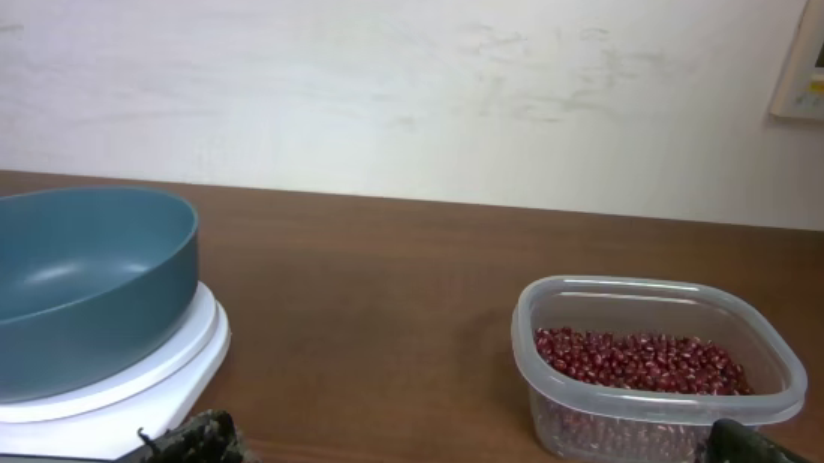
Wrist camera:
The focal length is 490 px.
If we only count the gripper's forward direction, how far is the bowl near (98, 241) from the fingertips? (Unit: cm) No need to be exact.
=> The bowl near (98, 241): 25 cm.
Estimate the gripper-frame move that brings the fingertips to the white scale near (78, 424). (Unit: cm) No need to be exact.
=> Move 22 cm to the left, 12 cm down and 13 cm forward.
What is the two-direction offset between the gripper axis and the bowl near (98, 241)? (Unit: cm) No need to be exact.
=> To center the bowl near (98, 241) on the tool axis, the gripper moves 28 cm to the left and 6 cm down.
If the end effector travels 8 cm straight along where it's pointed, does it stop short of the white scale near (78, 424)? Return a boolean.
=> True
